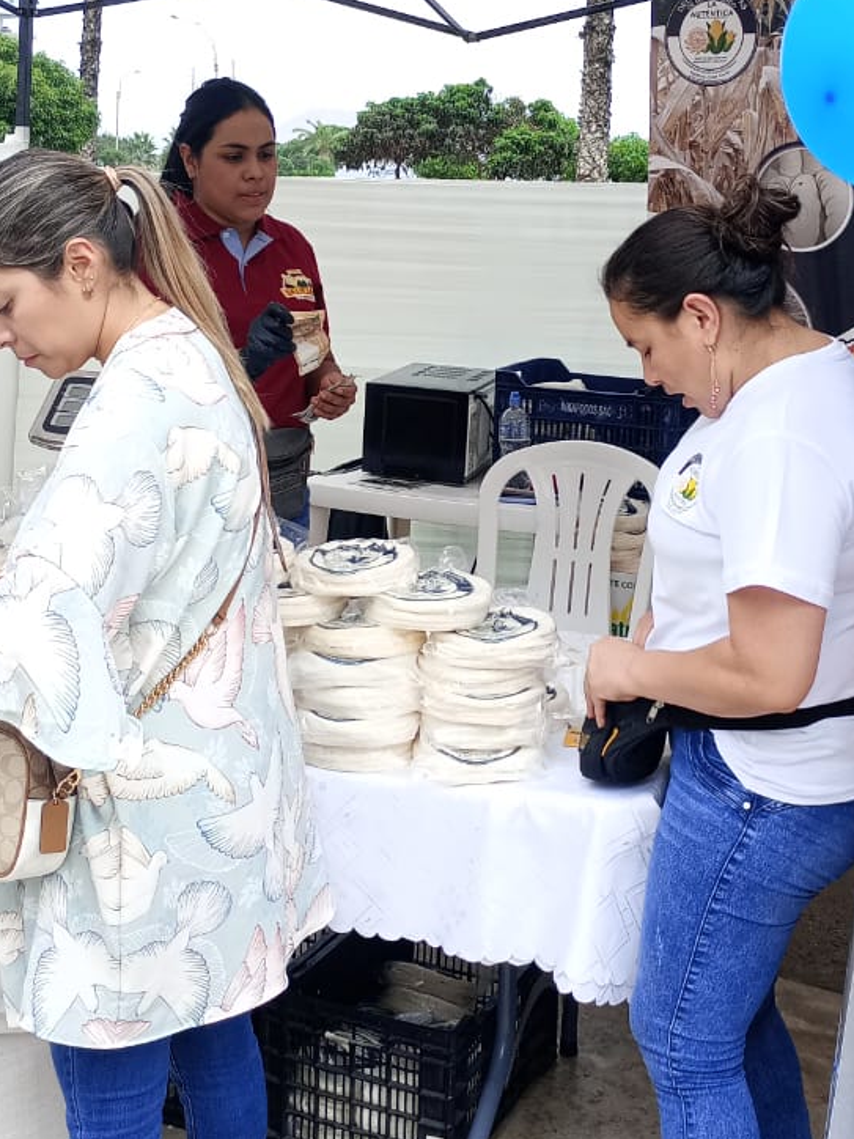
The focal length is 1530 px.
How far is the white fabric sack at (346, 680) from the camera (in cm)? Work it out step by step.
Edge pixels: (290, 681), (418, 690)
Real size ≈ 21.0 cm
Size in pixels = √((418 - 290)² + (690 - 681)²) = 128 px
Depth = focal length × real size / size in pixels = 1530 × 21.0 / 128 = 251.0 cm
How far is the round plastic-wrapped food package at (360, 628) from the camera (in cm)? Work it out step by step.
Edge pixels: (297, 642), (425, 635)
Real size ≈ 21.0 cm
Size in pixels = √((425 - 297)² + (642 - 635)²) = 128 px
Depth = focal length × real size / size in pixels = 1530 × 21.0 / 128 = 251.0 cm
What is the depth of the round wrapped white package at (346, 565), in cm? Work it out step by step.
Edge pixels: (288, 569), (418, 569)
Real size ≈ 21.6 cm
Size in pixels = 418 - 288 = 130 px
Depth = focal length × real size / size in pixels = 1530 × 21.6 / 130 = 254.2 cm
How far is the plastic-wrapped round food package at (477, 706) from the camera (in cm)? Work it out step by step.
Edge pixels: (420, 705), (546, 706)
Real size ≈ 20.5 cm
Size in pixels = √((546 - 420)² + (706 - 705)²) = 126 px
Depth = focal length × real size / size in pixels = 1530 × 20.5 / 126 = 248.9 cm
